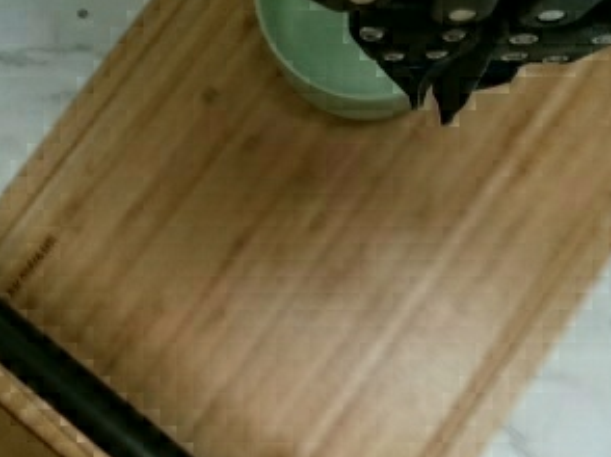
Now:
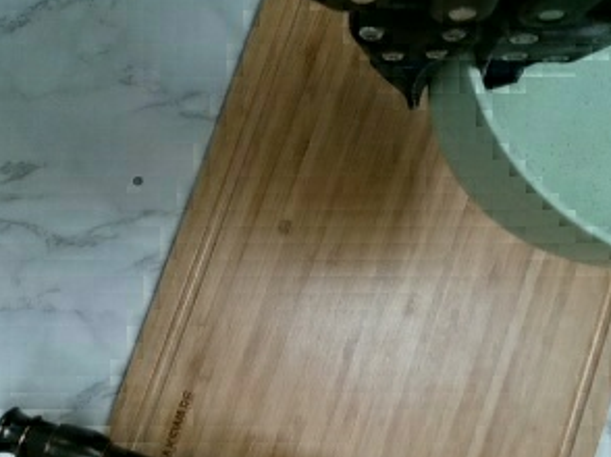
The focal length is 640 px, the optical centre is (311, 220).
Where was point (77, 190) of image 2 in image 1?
[23, 6]
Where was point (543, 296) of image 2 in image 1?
[472, 254]
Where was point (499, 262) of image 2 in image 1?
[433, 202]
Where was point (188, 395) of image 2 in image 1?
[52, 241]
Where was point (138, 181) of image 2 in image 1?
[82, 14]
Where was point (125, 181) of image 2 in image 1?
[71, 11]
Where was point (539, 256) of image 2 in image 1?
[481, 208]
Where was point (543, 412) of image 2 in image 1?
[430, 384]
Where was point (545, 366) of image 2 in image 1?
[449, 333]
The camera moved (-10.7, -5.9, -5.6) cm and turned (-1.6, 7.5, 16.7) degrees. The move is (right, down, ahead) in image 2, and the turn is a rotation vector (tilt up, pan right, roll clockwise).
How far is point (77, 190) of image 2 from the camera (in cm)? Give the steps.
In image 1: (23, 6)
Lens distortion: small
Without the rotation = (23, 6) rotated by (1.6, -7.5, -16.7) degrees = (-145, 82)
Parallax in x = -145 - 77 = -222 px
Pixels from centre = -145 - 311 = -456 px
Depth = (focal length × move right - pixels from centre × move ahead) / parallax = (640 × (-10.7) - (-456) × (-5.6)) / (-222) = (-6848 - 2553.6) / (-222) = -9401.6 / (-222) = 42.3 cm
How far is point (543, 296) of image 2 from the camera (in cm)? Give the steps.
In image 1: (472, 254)
Lens distortion: small
Without the rotation = (472, 254) rotated by (1.6, -7.5, -16.7) degrees = (387, 201)
Parallax in x = 387 - 543 = -156 px
Pixels from centre = 387 - 311 = 76 px
Depth = (focal length × move right - pixels from centre × move ahead) / parallax = (640 × (-10.7) - 76 × (-5.6)) / (-156) = (-6848 - (-425.6)) / (-156) = -6422.4 / (-156) = 41.2 cm
